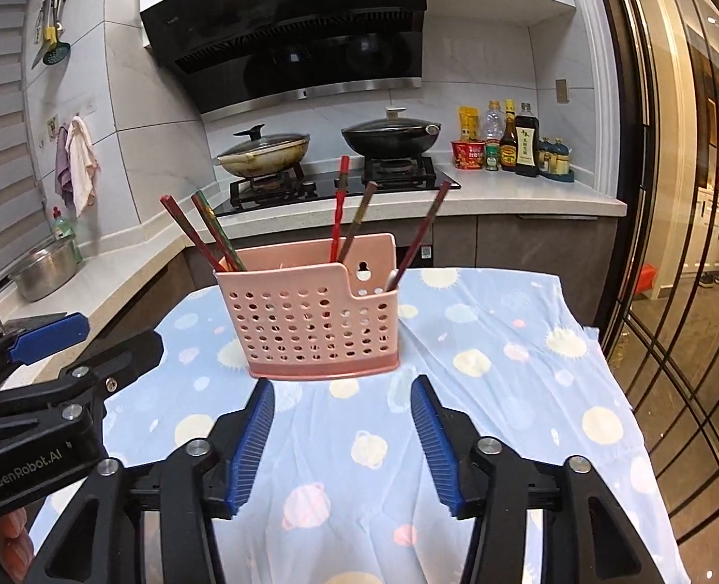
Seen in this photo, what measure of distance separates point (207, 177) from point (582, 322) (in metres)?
1.57

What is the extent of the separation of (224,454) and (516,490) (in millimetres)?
77

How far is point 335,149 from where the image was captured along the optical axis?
1.22 meters

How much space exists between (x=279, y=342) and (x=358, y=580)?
0.828 ft

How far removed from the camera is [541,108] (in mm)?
1045

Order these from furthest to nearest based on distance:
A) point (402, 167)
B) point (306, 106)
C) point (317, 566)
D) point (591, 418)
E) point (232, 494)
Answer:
point (306, 106) > point (402, 167) > point (591, 418) > point (317, 566) > point (232, 494)

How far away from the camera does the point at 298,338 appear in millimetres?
337

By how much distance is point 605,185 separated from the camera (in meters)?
0.77

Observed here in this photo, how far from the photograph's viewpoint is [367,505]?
0.743 ft

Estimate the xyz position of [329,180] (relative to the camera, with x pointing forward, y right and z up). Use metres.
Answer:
(1.049, -0.098, 0.380)

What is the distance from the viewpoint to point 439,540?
0.19 meters

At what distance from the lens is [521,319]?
41.8cm

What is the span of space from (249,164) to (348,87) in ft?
1.70

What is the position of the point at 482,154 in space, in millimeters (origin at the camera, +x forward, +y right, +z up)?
(1061, 462, 513)

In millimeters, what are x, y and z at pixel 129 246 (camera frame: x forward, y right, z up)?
(789, -698, 148)

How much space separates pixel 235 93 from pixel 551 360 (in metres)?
1.30

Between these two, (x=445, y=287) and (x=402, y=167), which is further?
(x=402, y=167)

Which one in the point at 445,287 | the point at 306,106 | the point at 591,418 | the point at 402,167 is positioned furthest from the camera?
the point at 306,106

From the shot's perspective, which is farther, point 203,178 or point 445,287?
point 203,178

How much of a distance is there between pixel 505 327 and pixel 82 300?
811mm

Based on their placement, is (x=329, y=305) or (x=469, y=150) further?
(x=469, y=150)

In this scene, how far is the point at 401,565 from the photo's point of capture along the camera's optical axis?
17.5 cm

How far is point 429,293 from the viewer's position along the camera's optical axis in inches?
19.37
